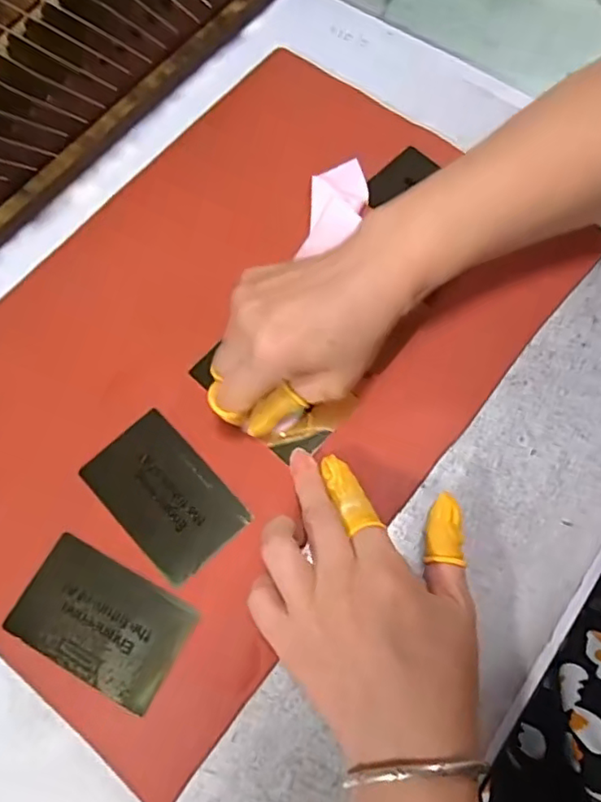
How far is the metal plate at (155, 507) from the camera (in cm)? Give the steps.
Edge pixels: (113, 440), (214, 554)
True size ≈ 8.0 cm
Apparent size = √((214 - 113)² + (554 - 440)²) = 152 px
Focal length ≈ 590 px
Depth = focal length × true size / apparent size = 590 × 8.0 / 152 = 31.1 cm
